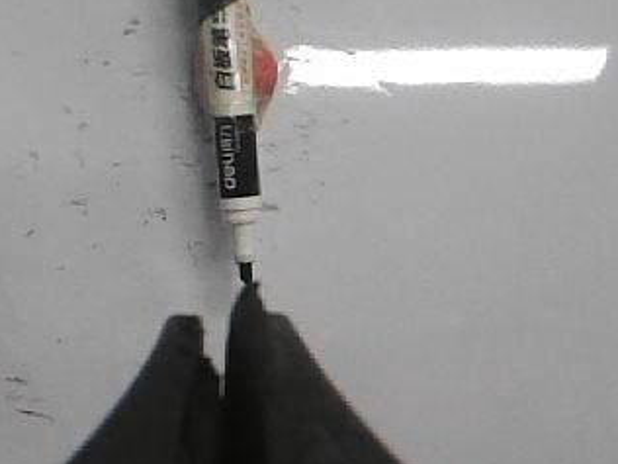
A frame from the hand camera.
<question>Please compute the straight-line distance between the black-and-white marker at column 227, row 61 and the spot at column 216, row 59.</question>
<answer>0.4 cm</answer>
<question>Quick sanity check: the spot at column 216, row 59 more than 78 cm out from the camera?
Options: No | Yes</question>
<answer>No</answer>
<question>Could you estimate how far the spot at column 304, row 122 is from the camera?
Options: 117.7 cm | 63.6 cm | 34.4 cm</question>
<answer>34.4 cm</answer>
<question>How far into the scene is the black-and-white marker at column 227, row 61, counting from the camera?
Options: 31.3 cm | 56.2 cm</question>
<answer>31.3 cm</answer>
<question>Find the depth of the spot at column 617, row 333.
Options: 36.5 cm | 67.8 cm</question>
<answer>36.5 cm</answer>
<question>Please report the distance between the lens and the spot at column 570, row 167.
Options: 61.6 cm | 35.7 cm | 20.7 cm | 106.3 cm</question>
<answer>35.7 cm</answer>
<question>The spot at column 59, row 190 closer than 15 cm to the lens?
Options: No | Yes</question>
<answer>No</answer>
